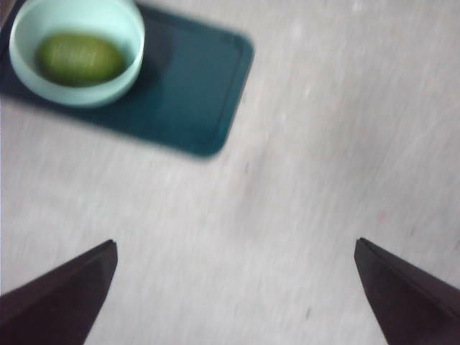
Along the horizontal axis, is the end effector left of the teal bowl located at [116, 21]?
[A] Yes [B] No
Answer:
B
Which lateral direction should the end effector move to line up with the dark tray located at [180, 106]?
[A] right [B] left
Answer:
B
